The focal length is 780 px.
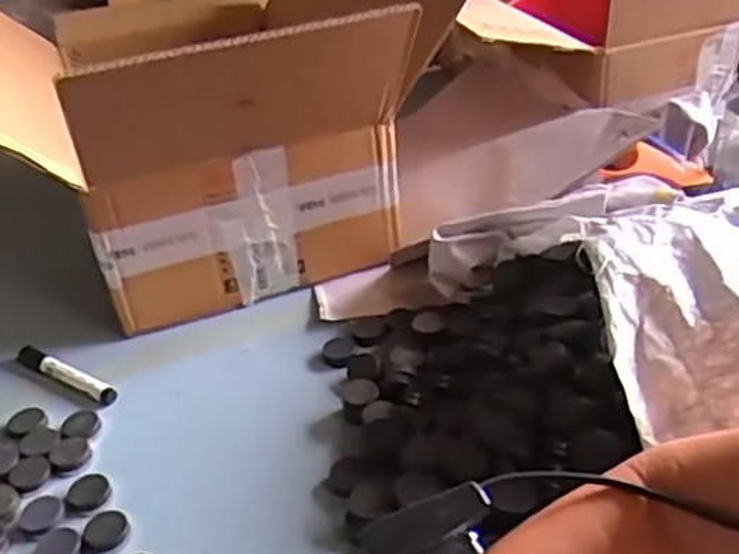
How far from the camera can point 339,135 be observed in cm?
78.9

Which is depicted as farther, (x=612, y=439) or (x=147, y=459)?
(x=147, y=459)

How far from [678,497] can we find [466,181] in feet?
2.002

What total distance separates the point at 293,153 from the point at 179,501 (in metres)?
0.352

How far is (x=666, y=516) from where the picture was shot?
1.318 ft

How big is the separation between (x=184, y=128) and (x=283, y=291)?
24.2 centimetres

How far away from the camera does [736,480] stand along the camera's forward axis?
37.5cm

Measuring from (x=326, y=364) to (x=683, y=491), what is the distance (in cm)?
41.4

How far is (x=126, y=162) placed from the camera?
689 mm

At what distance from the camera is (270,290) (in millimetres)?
857

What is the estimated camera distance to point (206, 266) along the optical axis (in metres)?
0.812

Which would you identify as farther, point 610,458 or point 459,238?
point 459,238

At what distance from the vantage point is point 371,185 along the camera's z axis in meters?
0.832

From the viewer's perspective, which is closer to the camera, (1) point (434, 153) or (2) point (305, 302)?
(2) point (305, 302)

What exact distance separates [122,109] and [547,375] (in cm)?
40.5

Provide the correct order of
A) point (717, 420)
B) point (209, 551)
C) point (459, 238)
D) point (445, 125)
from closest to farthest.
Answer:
1. point (717, 420)
2. point (209, 551)
3. point (459, 238)
4. point (445, 125)

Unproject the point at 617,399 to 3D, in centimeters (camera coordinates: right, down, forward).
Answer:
(18.2, 8.9, 57.5)

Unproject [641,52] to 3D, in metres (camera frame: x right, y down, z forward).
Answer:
(0.332, -0.274, 0.943)

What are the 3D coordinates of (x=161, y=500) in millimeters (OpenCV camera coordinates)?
(-168, 180, 634)

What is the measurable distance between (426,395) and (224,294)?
0.268m

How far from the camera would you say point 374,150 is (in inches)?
32.24

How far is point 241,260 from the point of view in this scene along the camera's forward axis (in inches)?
32.52

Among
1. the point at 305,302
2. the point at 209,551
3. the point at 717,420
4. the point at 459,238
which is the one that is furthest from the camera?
the point at 305,302
